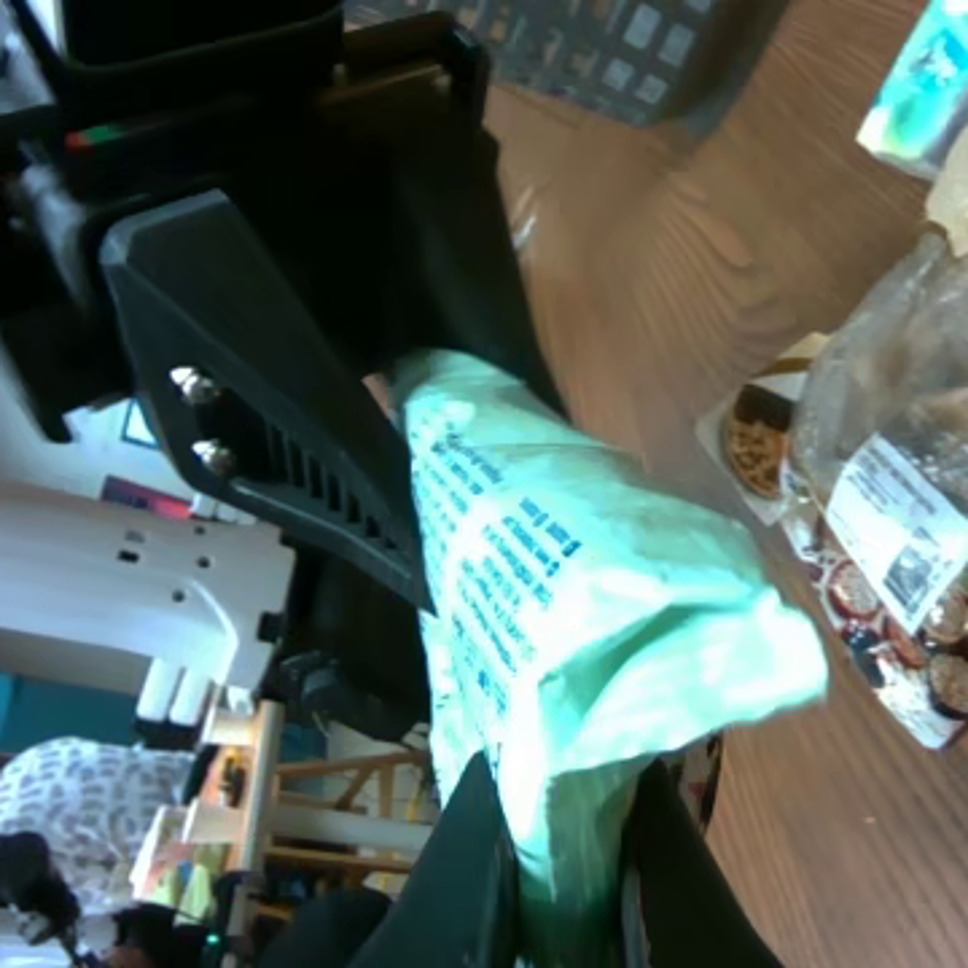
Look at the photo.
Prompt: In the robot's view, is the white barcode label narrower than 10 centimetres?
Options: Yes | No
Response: Yes

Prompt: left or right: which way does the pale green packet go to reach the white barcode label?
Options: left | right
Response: right

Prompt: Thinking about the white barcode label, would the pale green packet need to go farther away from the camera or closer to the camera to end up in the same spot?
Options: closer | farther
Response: farther

